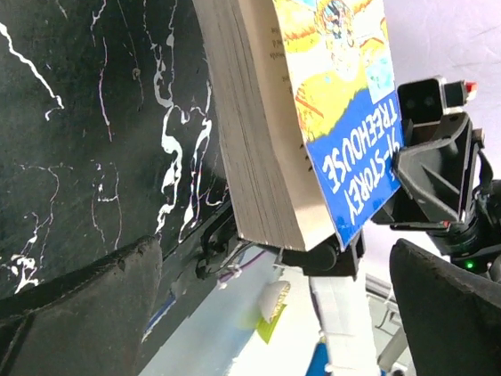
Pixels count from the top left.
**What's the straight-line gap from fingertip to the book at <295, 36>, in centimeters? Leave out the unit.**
9.0

